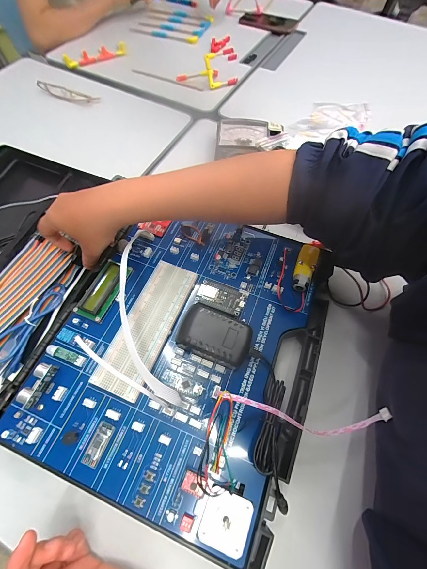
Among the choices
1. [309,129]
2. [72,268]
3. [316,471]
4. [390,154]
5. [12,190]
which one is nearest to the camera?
[390,154]

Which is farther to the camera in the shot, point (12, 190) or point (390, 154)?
point (12, 190)

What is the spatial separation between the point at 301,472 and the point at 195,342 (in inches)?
7.27

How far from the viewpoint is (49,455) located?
9.81 inches

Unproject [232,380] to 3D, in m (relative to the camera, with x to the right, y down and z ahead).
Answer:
(0.021, 0.108, 0.286)

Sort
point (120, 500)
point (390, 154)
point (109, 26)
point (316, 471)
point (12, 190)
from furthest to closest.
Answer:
1. point (109, 26)
2. point (12, 190)
3. point (316, 471)
4. point (120, 500)
5. point (390, 154)

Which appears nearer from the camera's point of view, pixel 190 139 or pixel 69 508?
pixel 69 508

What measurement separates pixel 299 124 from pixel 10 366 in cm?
62.0

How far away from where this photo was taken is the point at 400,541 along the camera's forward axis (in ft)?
0.623

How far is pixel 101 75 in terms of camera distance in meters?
0.587

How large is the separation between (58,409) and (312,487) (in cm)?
28.1

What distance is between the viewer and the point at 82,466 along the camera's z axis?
0.811 feet

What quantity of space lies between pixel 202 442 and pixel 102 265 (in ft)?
0.799

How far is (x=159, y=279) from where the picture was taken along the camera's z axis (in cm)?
32.8

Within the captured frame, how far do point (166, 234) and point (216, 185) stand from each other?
0.442 ft

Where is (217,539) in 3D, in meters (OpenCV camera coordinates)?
(0.003, 0.227, 0.228)

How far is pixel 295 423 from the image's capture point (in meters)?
0.257

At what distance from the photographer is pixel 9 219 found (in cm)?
39.2

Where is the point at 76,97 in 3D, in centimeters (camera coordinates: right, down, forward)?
(-28.7, -39.2, 53.6)

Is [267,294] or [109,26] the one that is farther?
[109,26]

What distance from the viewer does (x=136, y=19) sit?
2.330 feet

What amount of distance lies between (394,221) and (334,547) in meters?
0.312

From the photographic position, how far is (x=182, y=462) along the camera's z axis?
0.832 feet
